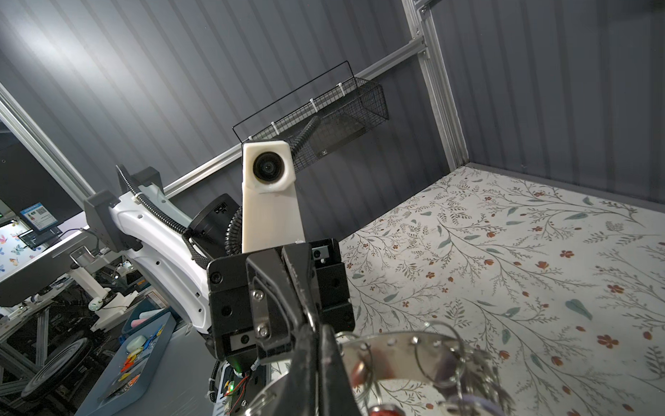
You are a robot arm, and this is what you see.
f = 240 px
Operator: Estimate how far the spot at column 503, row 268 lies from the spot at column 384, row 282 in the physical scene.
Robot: About 220 mm, straight-line.
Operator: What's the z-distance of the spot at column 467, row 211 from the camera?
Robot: Close to 614 mm.
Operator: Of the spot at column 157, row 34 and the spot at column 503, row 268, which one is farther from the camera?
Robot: The spot at column 157, row 34 is deeper.
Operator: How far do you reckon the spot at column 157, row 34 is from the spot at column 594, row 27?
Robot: roughly 871 mm
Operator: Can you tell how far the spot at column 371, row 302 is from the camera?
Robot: About 524 mm.
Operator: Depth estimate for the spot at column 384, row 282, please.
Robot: 554 mm from the camera.
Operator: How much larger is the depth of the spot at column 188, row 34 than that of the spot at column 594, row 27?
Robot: I'd say 172 mm.
